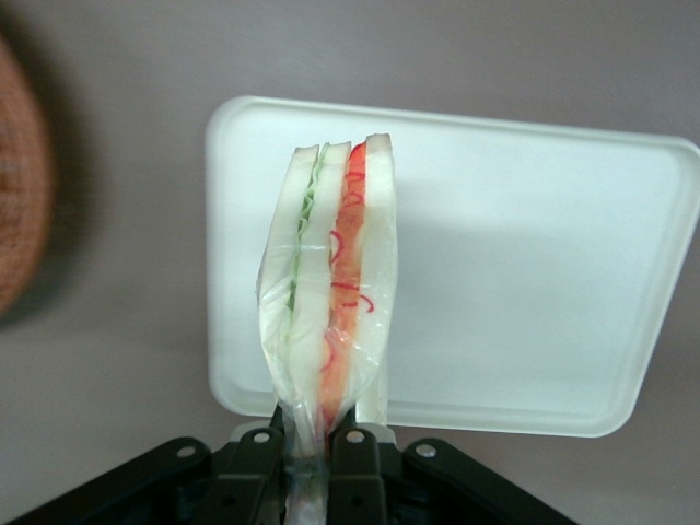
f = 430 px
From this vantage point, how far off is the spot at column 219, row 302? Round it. approximately 14 in
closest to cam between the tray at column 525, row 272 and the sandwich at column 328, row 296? the sandwich
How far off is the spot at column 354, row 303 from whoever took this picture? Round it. approximately 5 in
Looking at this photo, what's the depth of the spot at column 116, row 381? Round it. approximately 15 in
